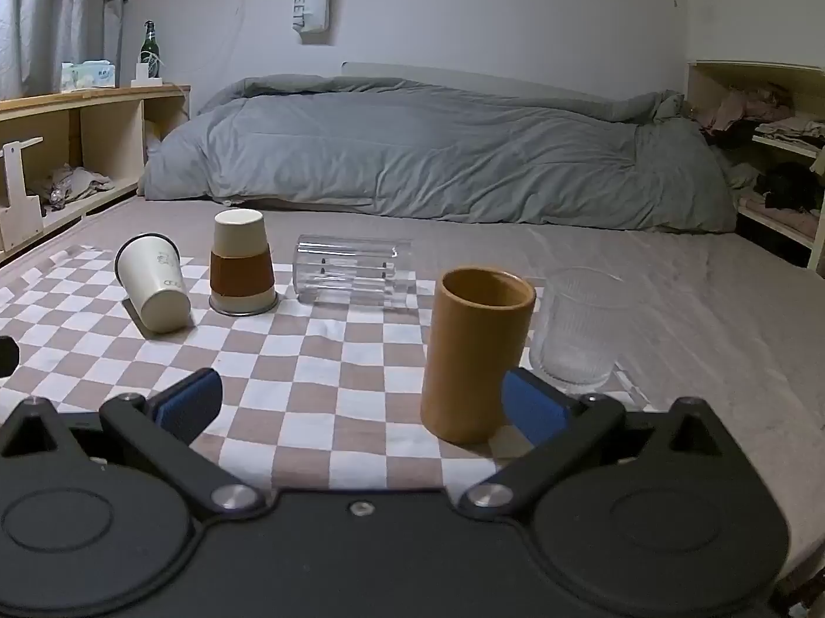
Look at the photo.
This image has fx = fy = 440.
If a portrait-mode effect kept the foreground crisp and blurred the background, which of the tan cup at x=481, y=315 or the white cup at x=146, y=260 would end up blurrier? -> the white cup
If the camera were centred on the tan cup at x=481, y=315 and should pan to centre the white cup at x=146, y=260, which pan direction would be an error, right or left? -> right
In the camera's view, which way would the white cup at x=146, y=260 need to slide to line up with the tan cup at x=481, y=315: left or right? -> right
